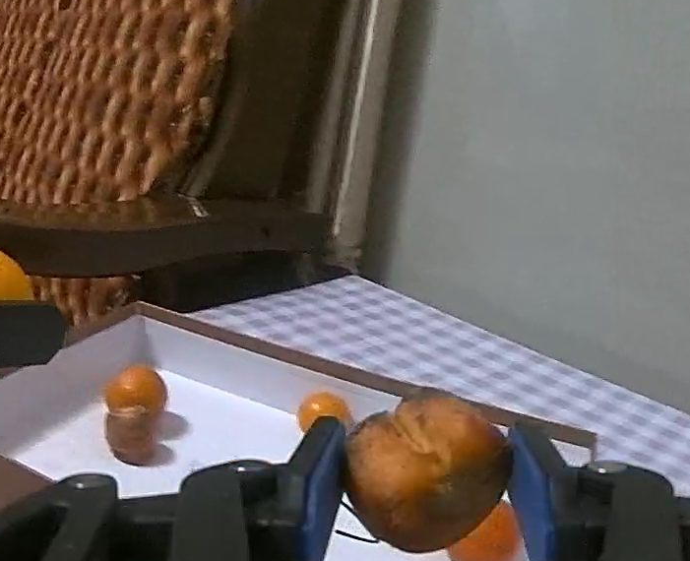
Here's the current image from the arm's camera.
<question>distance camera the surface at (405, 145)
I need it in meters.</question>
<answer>0.810 m, roughly.</answer>
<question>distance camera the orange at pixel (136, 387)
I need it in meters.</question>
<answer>0.410 m, roughly.</answer>
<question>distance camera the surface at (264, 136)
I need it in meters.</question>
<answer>0.762 m, roughly.</answer>
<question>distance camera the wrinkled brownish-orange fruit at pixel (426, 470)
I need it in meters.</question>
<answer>0.125 m, roughly.</answer>
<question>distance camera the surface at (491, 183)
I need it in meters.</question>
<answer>0.732 m, roughly.</answer>
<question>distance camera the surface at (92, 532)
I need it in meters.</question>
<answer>0.080 m, roughly.</answer>
